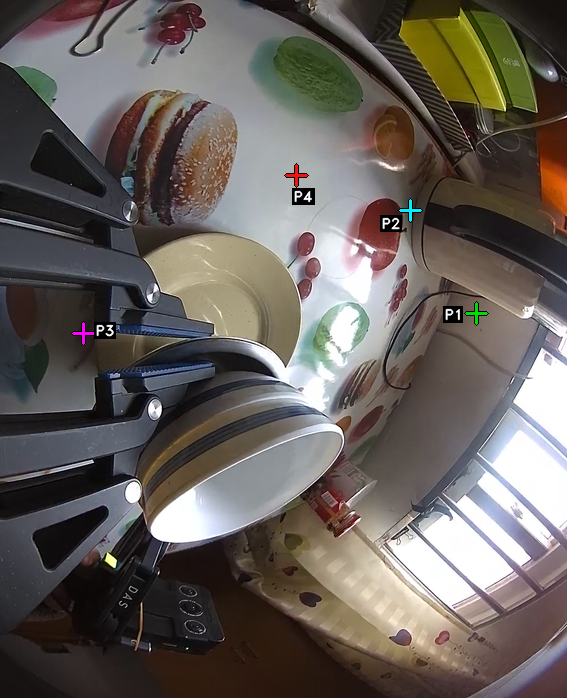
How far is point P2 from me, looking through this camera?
The camera is 10.2 inches from point P2.
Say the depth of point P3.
The camera is 5.9 inches from point P3.
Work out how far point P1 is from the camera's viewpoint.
Maybe 16.7 inches.
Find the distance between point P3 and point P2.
Approximately 13.7 inches.
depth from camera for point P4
Depth: 6.8 inches.
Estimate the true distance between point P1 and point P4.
Close to 18.3 inches.
